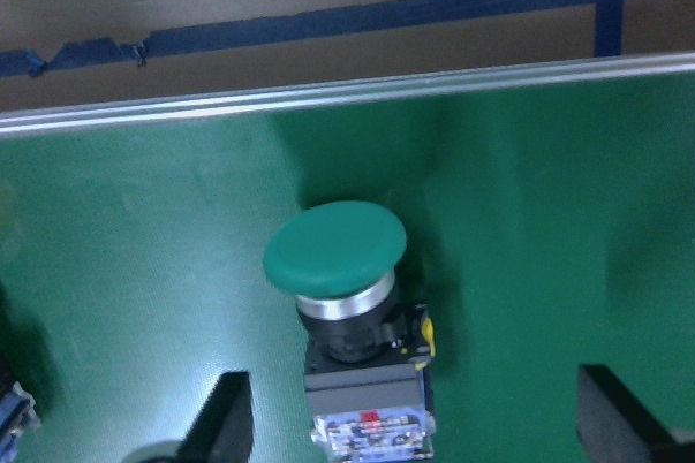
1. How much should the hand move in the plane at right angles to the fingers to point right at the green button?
Left: 2.1 centimeters, up: 4.2 centimeters
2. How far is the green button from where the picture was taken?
14.3 centimeters
